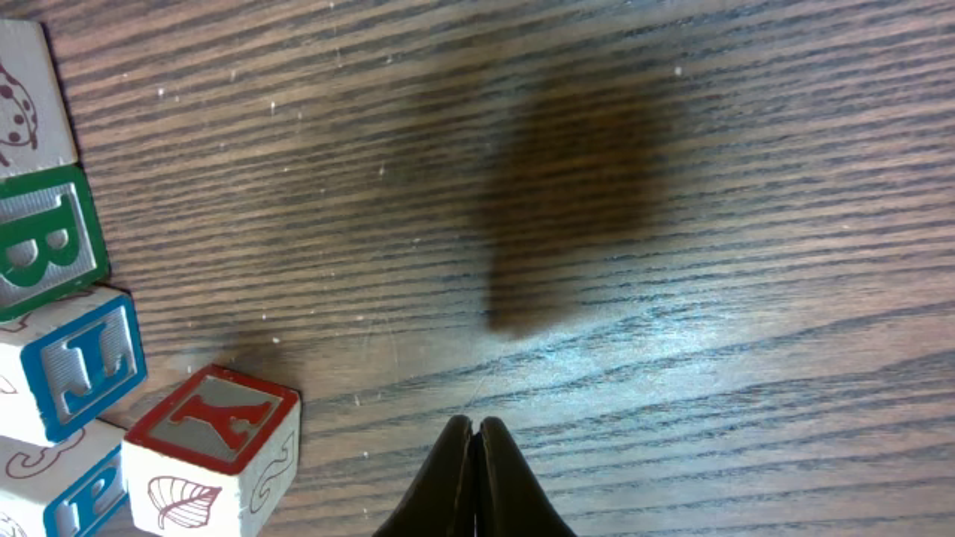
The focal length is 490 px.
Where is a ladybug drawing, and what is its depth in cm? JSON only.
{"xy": [24, 136], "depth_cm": 10.3}
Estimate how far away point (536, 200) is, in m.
0.099
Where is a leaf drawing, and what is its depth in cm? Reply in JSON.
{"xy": [184, 498], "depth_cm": 11.2}
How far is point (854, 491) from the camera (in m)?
0.112
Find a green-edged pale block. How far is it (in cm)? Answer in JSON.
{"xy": [54, 261], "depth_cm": 11.3}
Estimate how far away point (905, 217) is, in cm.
8.8
